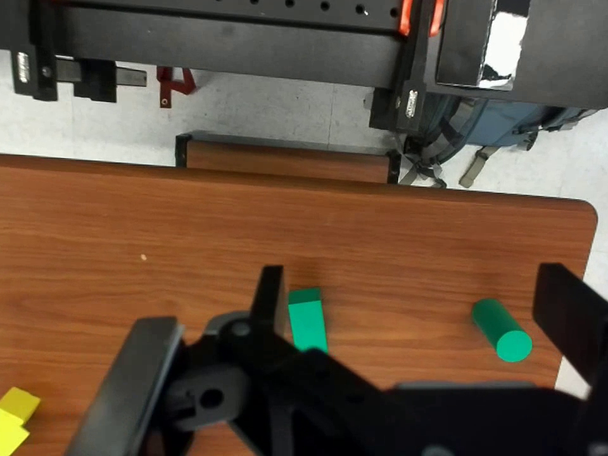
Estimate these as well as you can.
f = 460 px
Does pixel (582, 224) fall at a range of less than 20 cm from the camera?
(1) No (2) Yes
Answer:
1
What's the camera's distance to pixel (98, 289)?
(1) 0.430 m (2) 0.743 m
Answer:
1
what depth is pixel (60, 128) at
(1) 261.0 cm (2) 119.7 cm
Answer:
2
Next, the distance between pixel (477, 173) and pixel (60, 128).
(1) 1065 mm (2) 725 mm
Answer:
1
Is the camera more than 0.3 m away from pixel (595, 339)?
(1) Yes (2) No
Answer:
2
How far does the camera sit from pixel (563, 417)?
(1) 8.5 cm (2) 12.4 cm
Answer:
1
